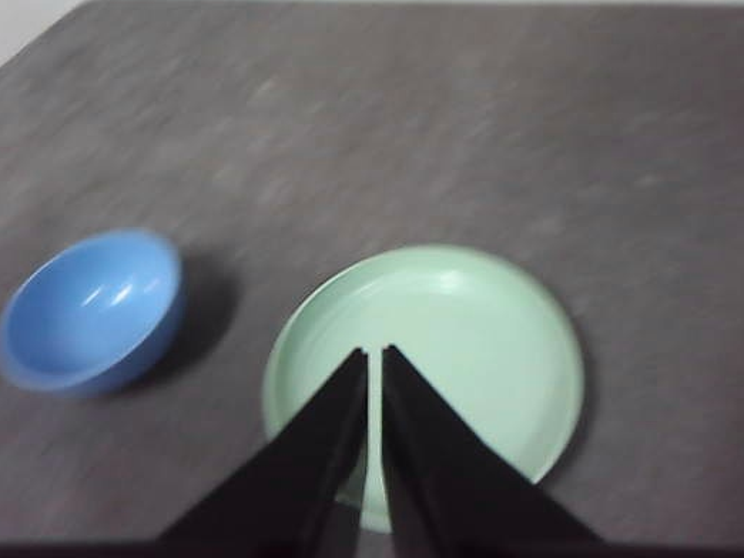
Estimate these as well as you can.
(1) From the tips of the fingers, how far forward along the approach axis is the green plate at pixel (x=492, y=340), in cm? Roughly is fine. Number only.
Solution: 27
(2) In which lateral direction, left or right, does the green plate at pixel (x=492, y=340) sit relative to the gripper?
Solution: right
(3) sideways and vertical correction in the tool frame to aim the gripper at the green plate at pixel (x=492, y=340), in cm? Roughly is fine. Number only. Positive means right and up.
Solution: 8, -16
